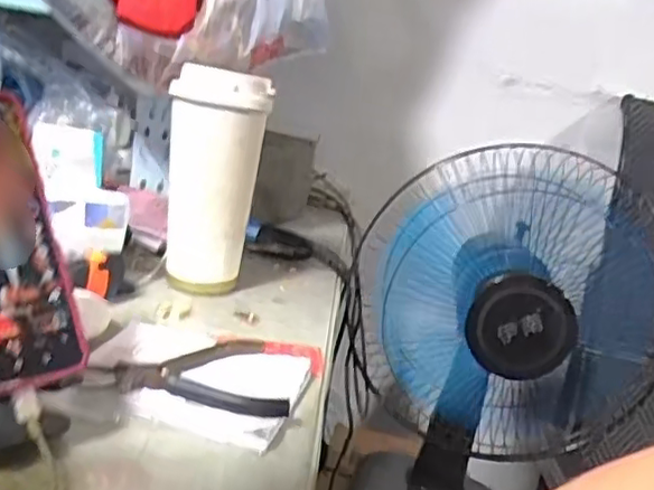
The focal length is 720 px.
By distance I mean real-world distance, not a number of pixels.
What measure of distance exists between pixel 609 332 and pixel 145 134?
553 millimetres

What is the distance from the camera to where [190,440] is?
42.3 cm

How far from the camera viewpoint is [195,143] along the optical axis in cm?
60.6

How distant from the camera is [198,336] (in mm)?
555

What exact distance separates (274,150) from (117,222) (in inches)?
13.47

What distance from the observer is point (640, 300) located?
79.2 centimetres

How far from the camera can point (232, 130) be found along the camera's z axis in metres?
0.592

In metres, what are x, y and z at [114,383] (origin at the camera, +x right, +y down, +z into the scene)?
(-0.132, 0.086, 0.445)

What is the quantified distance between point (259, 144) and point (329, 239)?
0.293 m

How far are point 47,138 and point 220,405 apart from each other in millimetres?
426

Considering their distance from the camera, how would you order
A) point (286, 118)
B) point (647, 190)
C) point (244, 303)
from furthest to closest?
point (286, 118) > point (647, 190) > point (244, 303)

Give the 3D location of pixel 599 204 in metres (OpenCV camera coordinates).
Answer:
(0.273, -0.041, 0.731)

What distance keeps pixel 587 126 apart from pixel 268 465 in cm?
96.6

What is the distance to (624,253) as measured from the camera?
77.0cm

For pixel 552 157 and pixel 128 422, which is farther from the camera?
pixel 552 157

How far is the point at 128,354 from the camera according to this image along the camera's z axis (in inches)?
19.79

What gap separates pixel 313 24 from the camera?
2.363 ft

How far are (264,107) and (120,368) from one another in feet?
0.838

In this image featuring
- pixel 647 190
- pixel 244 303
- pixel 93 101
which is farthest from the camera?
pixel 647 190

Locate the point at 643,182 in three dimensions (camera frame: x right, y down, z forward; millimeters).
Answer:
(448, -88, 1033)

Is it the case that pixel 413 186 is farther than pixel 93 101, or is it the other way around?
pixel 93 101

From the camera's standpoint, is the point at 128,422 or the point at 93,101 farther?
the point at 93,101

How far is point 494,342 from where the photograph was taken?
0.678 metres
